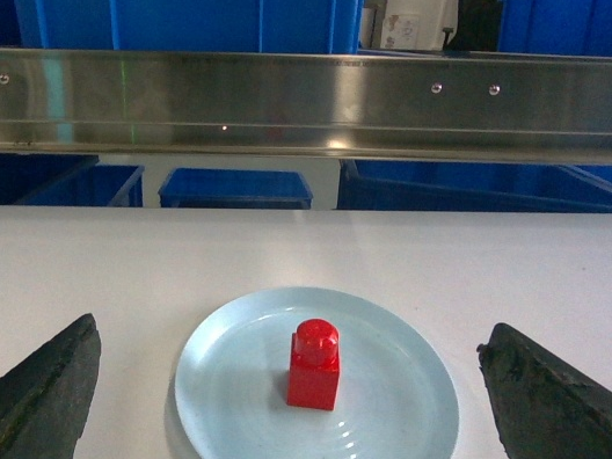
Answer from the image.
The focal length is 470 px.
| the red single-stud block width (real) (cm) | 3 |
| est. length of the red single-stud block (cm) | 6 |
